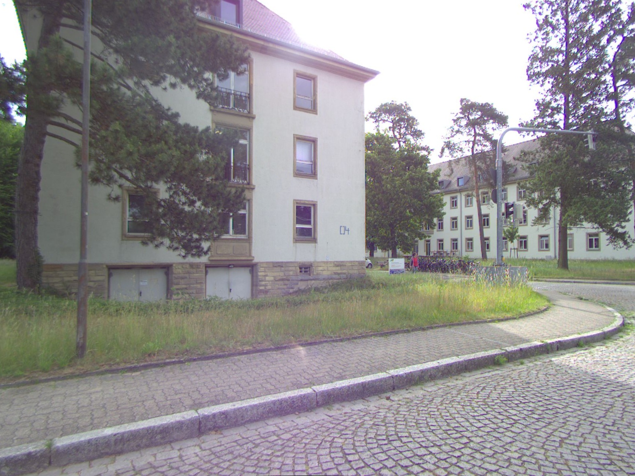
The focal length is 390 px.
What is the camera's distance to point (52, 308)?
786 cm

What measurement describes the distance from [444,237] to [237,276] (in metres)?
55.0

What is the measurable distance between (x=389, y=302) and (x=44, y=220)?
14137 mm

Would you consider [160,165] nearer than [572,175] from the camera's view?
Yes

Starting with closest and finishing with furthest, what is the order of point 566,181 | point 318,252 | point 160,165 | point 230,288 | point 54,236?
point 160,165, point 54,236, point 230,288, point 318,252, point 566,181

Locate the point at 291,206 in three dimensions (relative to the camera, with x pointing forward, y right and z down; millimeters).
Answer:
(21077, -1448, -1612)

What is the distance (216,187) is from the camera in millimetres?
13194

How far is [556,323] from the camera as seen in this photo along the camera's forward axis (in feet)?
27.1

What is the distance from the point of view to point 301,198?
21.4 metres

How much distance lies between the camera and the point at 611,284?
18.3 metres

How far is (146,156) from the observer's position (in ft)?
27.1

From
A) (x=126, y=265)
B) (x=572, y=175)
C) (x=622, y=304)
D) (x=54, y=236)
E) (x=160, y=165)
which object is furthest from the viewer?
(x=572, y=175)

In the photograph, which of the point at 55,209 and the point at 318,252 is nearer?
the point at 55,209

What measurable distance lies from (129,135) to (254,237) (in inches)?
472

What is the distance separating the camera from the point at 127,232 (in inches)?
659

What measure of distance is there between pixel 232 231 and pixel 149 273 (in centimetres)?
431

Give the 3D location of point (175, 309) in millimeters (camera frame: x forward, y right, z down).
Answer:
(8515, -3130, 1505)

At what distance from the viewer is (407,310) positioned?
8.08m

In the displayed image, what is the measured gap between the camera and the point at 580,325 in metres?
7.95

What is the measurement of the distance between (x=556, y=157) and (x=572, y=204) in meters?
3.61

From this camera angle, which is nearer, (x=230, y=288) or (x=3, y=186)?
(x=230, y=288)

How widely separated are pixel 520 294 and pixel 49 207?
57.1ft

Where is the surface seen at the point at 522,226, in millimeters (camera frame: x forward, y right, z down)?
(56552, 29292, -1537)
